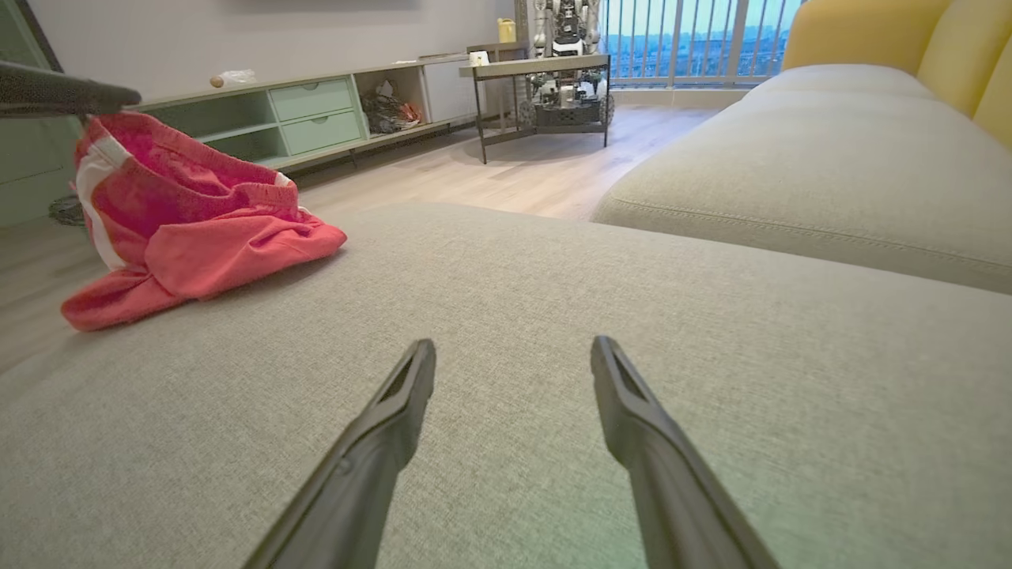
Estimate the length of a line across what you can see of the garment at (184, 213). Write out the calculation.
True size ~ 14.7 cm
Edge pixels: (156, 118), (210, 297)
Size in the image = sqrt((210 - 156)**2 + (297 - 118)**2) = 187 px
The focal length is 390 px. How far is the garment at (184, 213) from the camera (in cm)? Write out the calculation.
Distance = focal length * true size / size in the image = 390 * 14.7 / 187 = 30.7 cm
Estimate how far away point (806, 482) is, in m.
0.134
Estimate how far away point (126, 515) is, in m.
0.163
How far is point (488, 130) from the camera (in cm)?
301.2
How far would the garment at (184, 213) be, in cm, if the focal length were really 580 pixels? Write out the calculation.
Distance = focal length * true size / size in the image = 580 * 14.7 / 187 = 45.6 cm
